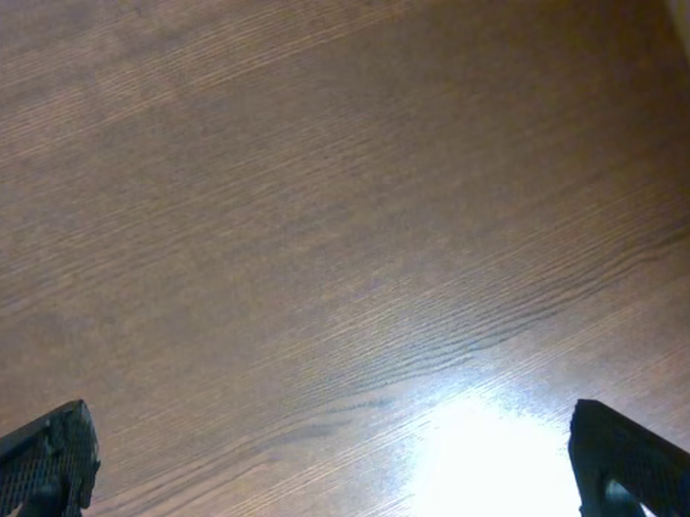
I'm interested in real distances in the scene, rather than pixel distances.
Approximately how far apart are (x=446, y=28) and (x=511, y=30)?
0.188ft

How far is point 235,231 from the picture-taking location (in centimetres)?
34.1

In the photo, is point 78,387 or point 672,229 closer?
point 78,387

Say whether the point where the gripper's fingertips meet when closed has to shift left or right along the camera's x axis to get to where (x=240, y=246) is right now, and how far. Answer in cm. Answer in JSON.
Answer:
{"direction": "left", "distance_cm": 7.2}

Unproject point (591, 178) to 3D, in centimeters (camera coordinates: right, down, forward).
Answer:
(20.9, -6.8, 40.5)

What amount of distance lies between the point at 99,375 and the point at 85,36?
0.243m

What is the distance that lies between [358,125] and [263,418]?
233 mm

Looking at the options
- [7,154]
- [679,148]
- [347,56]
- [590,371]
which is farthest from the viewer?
[679,148]

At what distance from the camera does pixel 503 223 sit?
0.386 m

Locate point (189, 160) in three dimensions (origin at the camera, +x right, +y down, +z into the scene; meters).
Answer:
(-0.114, -0.072, 0.336)

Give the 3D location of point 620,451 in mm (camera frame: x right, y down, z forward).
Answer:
(46, 33, 81)

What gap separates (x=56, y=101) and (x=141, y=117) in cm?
5.9

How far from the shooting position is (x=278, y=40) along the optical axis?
35.2 centimetres

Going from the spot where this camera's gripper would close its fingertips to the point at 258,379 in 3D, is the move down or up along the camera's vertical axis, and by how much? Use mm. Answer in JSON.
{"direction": "down", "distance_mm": 55}

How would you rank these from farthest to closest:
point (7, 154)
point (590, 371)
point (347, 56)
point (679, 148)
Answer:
point (679, 148), point (590, 371), point (347, 56), point (7, 154)

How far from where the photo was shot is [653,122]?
0.419 m

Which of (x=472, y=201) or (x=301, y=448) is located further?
(x=472, y=201)

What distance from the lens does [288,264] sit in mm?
348

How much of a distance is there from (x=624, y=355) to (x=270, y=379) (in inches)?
11.75

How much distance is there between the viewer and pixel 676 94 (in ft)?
1.396

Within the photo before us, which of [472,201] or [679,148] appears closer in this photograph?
[472,201]

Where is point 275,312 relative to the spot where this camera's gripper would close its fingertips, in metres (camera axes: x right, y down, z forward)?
(-0.047, 0.006, 0.250)

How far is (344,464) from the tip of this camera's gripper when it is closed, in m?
0.285

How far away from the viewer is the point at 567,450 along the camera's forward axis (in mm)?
391

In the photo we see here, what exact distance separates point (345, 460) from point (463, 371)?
11.5 centimetres

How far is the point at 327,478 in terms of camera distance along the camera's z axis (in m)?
0.349

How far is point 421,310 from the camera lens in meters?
0.369
